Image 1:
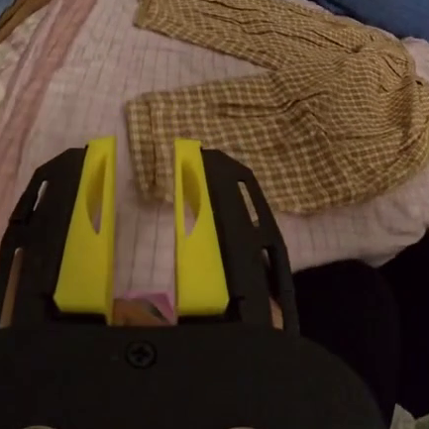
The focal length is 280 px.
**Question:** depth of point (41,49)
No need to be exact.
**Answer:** 17 in

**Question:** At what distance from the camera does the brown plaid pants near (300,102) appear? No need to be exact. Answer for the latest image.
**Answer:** 21 in

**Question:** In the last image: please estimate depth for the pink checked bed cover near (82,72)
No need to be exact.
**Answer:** 17 in

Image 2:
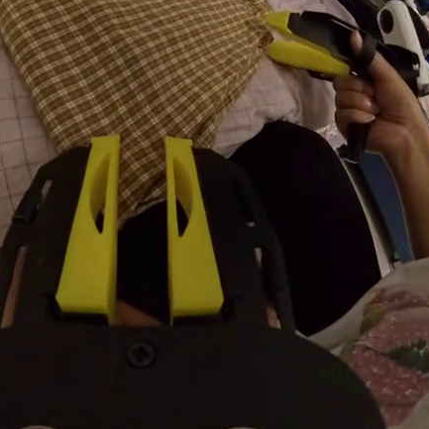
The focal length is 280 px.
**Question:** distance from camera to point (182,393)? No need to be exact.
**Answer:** 2 in

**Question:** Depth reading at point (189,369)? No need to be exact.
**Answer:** 2 in

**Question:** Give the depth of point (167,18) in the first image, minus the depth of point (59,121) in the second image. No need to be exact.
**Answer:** 14 in

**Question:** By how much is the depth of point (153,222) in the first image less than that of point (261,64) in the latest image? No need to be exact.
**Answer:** 3 in

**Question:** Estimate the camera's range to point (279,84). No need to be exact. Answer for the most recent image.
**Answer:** 19 in

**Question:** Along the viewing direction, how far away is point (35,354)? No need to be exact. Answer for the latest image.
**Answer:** 2 in

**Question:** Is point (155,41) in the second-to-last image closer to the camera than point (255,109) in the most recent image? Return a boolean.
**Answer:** False

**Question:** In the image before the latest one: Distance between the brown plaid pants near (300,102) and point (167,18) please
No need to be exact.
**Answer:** 16 in

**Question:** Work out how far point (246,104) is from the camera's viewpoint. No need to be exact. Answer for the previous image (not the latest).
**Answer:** 19 in

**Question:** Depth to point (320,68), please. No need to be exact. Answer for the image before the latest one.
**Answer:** 23 in

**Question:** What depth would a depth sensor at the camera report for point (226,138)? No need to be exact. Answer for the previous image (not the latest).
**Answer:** 18 in

